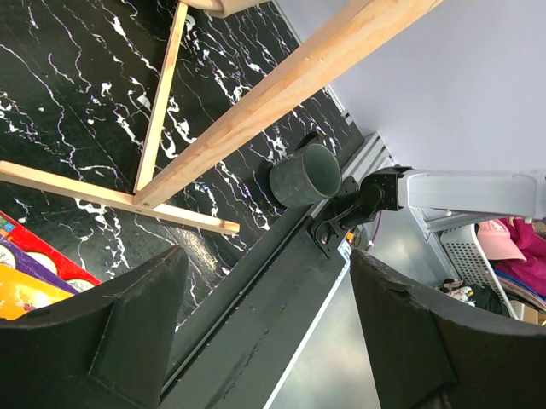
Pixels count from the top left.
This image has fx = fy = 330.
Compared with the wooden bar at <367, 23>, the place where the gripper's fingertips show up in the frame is lower.
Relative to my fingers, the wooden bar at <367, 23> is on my right.
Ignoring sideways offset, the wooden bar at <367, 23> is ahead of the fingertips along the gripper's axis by 8 cm.
